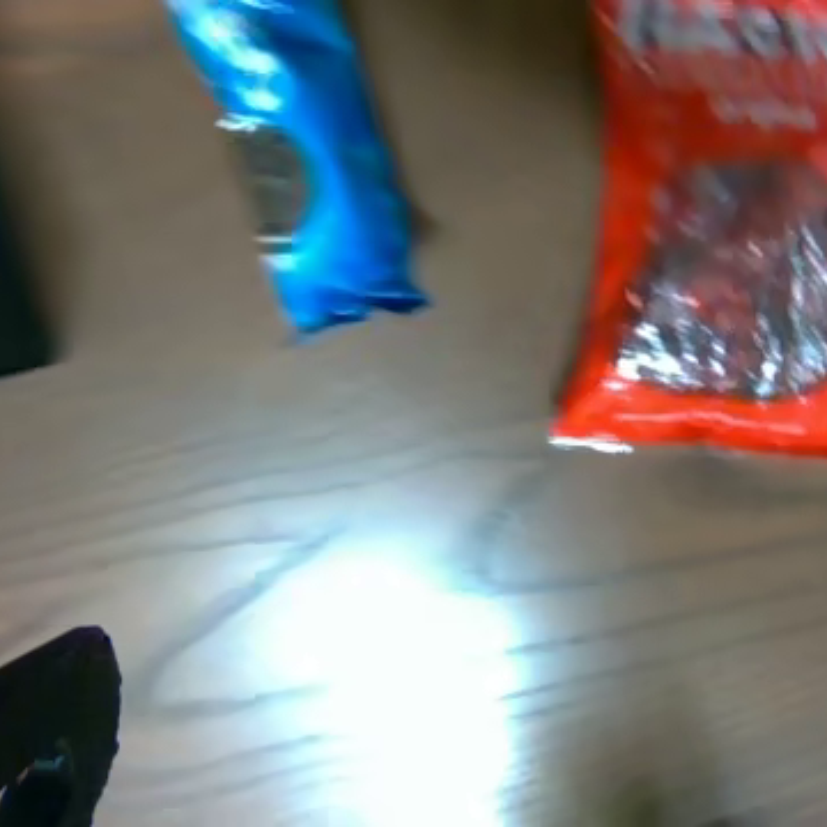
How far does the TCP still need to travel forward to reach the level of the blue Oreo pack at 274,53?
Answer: The blue Oreo pack at 274,53 is 15.8 centimeters ahead.
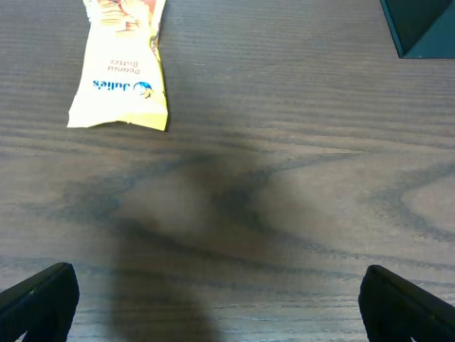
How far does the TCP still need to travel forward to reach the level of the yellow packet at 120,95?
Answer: The yellow packet at 120,95 is 13.7 centimeters ahead.
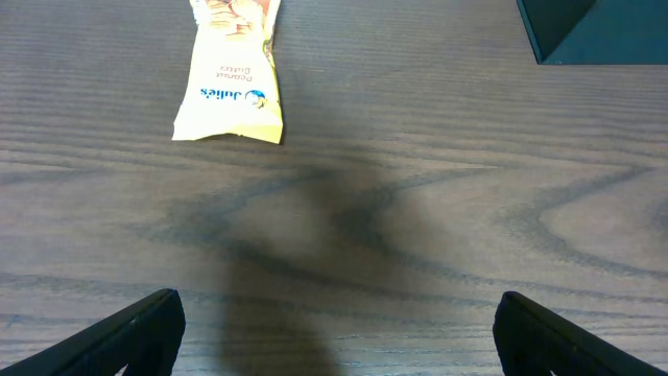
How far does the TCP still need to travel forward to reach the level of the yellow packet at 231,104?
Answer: The yellow packet at 231,104 is 13.7 centimeters ahead.
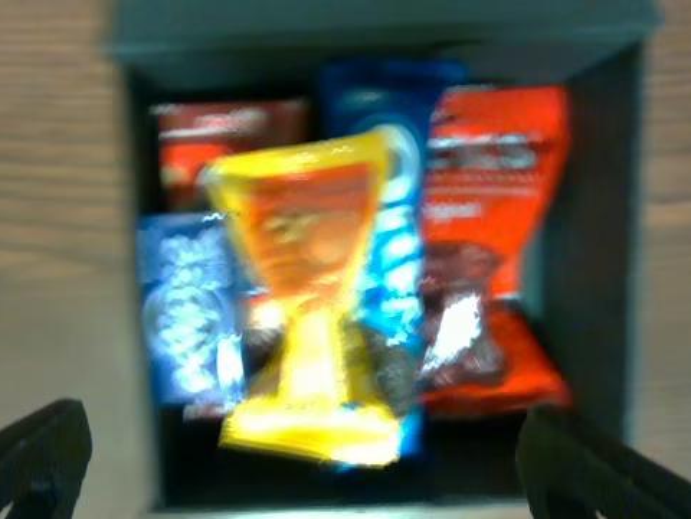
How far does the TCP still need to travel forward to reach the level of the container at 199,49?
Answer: The container at 199,49 is 11.4 centimeters ahead.
